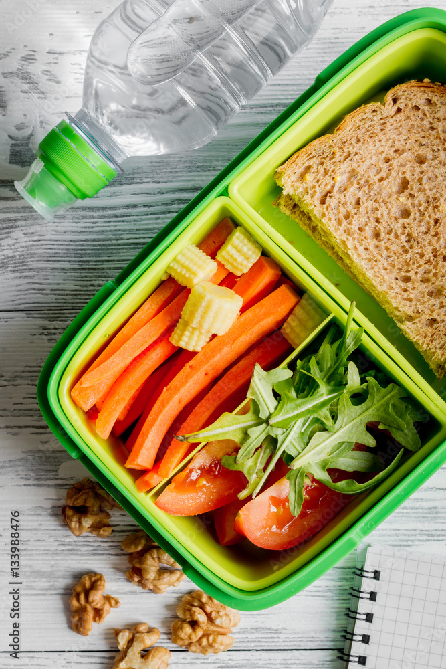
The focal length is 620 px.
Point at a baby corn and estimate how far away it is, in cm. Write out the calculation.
Position in the image: (192, 266)
Endpoints: (167, 270), (216, 263)
Apparent size = sqrt((216 - 167)^2 + (270 - 263)^2) = 49 px
Physical size ≈ 1.9 cm
Distance = focal length * physical size / apparent size = 620 * 1.9 / 49 = 24.0 cm
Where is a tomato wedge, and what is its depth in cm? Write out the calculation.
Position in the image: (279, 519)
Endpoints: (235, 530), (350, 495)
Apparent size = sqrt((350 - 235)^2 + (530 - 495)^2) = 120 px
Physical size ≈ 4.9 cm
Distance = focal length * physical size / apparent size = 620 * 4.9 / 120 = 25.3 cm
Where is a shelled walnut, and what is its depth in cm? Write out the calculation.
Position in the image: (204, 624)
Endpoints: (176, 614), (233, 638)
Apparent size = sqrt((233 - 176)^2 + (638 - 614)^2) = 62 px
Physical size ≈ 2.8 cm
Distance = focal length * physical size / apparent size = 620 * 2.8 / 62 = 28.0 cm
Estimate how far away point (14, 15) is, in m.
0.28
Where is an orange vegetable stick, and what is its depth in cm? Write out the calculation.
Position in the image: (187, 356)
Endpoints: (127, 444), (271, 261)
Apparent size = sqrt((271 - 127)^2 + (444 - 261)^2) = 233 px
Physical size ≈ 9.5 cm
Distance = focal length * physical size / apparent size = 620 * 9.5 / 233 = 25.3 cm
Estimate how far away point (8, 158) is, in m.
0.28
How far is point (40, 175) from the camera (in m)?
0.25
